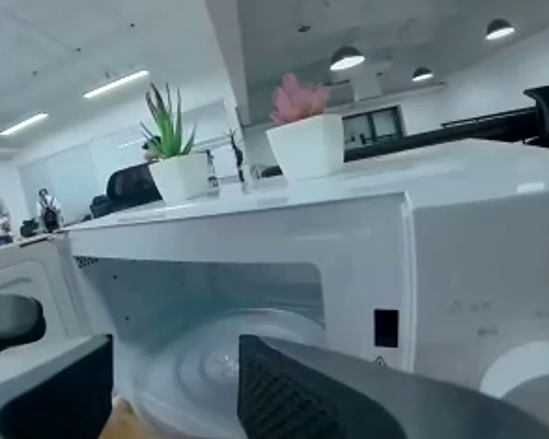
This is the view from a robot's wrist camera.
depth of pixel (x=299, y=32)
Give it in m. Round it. 4.0 m
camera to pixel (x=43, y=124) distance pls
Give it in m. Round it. 3.9 m
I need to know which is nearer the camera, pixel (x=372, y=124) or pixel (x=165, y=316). pixel (x=165, y=316)
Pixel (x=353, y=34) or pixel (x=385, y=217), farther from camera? pixel (x=353, y=34)
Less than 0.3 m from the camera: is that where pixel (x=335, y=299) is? yes
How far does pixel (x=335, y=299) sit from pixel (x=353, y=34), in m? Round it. 5.4 m
